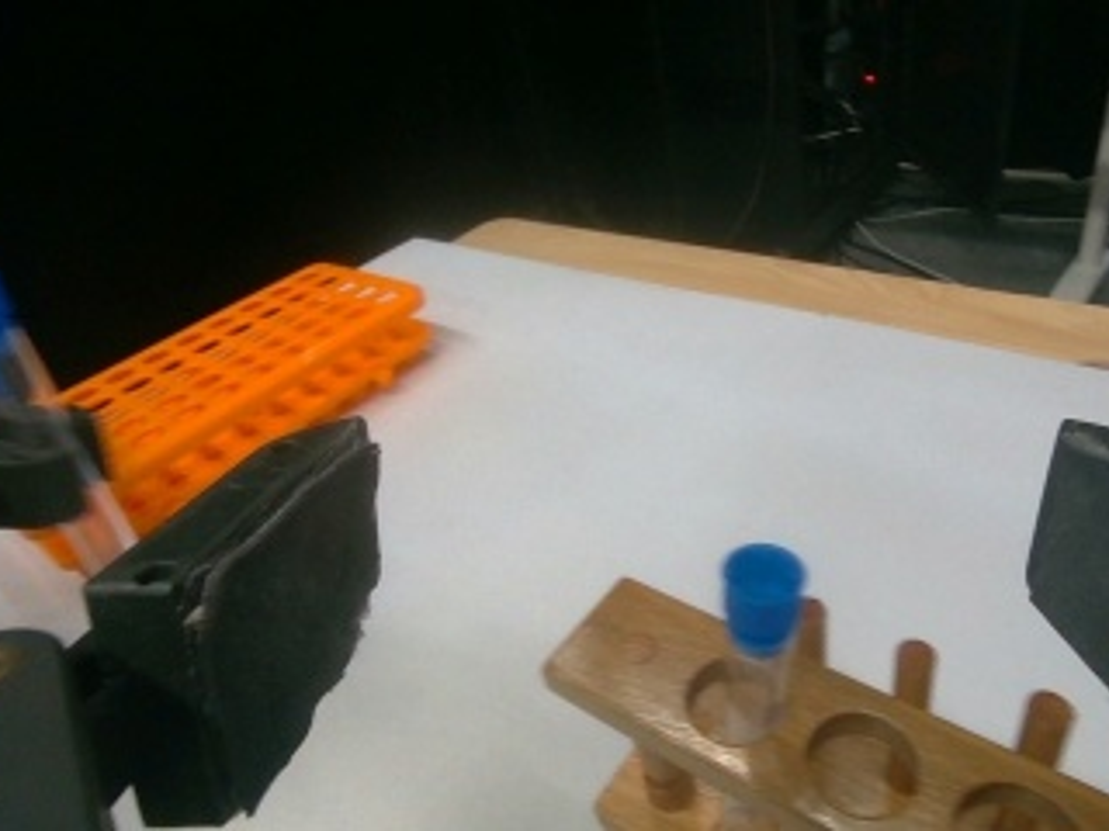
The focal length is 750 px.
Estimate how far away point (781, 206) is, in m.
1.610
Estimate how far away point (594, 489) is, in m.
0.363
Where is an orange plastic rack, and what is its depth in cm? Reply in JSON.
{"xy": [282, 358], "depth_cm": 42.4}
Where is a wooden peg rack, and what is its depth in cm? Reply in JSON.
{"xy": [857, 766], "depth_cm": 15.5}
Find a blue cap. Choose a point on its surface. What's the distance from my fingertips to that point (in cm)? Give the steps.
Where the fingertips would meet: at (685, 473), depth: about 11.2 cm
Blue cap: at (764, 566), depth: about 14.8 cm
Forward = object depth - fingertip depth = 14.8 - 11.2 = 3.6 cm
Right of the fingertips: about 1.8 cm
Down from the fingertips: about 2.1 cm
Total distance = sqrt(forward^2 + right^2 + down^2) = sqrt(3.6^2 + 1.8^2 + 2.1^2) = 4.5 cm
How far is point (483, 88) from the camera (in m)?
1.560
